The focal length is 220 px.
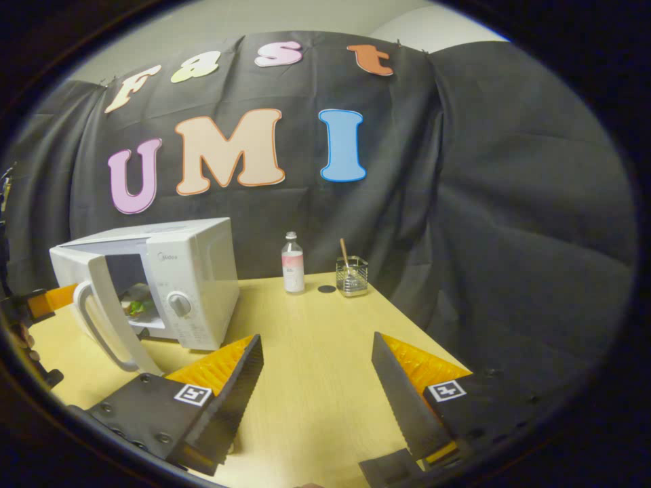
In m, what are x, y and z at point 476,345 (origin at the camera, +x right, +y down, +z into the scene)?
(0.619, 0.455, 0.627)

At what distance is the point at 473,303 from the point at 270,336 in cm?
74.1

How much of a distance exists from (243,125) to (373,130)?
1.454 feet

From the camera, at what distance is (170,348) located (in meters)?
0.303

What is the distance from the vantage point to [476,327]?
0.643m

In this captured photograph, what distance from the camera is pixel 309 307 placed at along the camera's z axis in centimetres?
51.7

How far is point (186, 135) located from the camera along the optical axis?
53.0cm

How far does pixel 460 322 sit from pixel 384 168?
29.65 inches

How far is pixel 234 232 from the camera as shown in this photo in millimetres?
642

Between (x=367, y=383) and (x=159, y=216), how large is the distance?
778 mm

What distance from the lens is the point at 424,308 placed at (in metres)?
0.865

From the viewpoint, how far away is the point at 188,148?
0.543 metres

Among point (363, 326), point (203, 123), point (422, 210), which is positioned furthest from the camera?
point (422, 210)

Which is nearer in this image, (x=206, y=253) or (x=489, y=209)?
(x=206, y=253)

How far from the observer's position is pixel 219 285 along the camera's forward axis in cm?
39.2

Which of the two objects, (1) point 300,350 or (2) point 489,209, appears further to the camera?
(2) point 489,209

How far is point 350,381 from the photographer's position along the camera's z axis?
0.264 meters

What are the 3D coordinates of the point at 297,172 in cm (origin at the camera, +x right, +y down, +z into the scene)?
(-8.6, -25.5, 64.1)

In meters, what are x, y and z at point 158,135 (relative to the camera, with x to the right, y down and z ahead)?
(-0.582, -0.447, 0.500)

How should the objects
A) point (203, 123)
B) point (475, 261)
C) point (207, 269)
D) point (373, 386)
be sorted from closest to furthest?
point (373, 386), point (207, 269), point (203, 123), point (475, 261)

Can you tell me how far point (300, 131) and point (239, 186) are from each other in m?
0.280

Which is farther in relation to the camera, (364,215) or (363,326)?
(364,215)

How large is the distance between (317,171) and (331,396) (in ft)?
2.157
